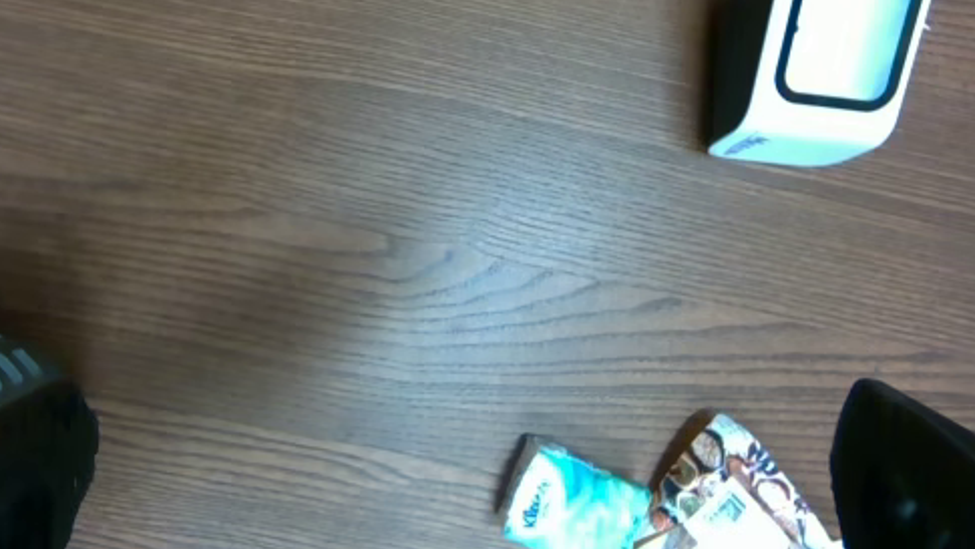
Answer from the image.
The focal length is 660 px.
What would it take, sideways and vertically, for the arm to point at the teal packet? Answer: Right by 3.2 in and down by 9.7 in.
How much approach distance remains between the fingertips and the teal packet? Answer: 6.9 in.
